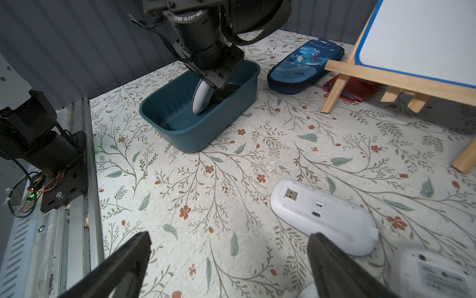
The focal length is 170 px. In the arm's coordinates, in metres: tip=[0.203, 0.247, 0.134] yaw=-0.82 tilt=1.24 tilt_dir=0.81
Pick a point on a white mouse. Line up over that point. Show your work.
White mouse: at (308, 208)
Where the gripper would land: (248, 279)
Gap right in the image ~ 0.076 m
Gap up in the image ~ 0.058 m
Image right, in the arm's axes = (cos(yaw), sin(yaw)) = (cos(-0.82), sin(-0.82)) = (0.682, -0.731)
Image up, in the arm's axes = (-sin(yaw), cos(yaw)) = (0.731, 0.682)
Move = gap right * image right + gap up * image up = 0.076 * (0.682, -0.731) + 0.058 * (0.731, 0.682) = (0.094, -0.016) m
Goal = tip + move = (0.203, 0.247) + (0.094, -0.016) = (0.297, 0.231) m
Distance to move = sqrt(0.094**2 + (-0.016)**2) = 0.095 m
Lined up to begin with (within 0.02 m)? 0.095 >= 0.02, so no
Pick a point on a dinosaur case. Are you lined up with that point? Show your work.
Dinosaur case: at (296, 72)
Where the gripper would land: (248, 279)
Gap right in the image ~ 0.130 m
Gap up in the image ~ 0.331 m
Image right, in the arm's axes = (cos(yaw), sin(yaw)) = (cos(-0.82), sin(-0.82)) = (0.682, -0.731)
Image up, in the arm's axes = (-sin(yaw), cos(yaw)) = (0.731, 0.682)
Move = gap right * image right + gap up * image up = 0.130 * (0.682, -0.731) + 0.331 * (0.731, 0.682) = (0.331, 0.131) m
Goal = tip + move = (0.203, 0.247) + (0.331, 0.131) = (0.534, 0.378) m
Distance to move = sqrt(0.331**2 + 0.131**2) = 0.356 m
Lined up (within 0.02 m)? 0.356 >= 0.02, so no
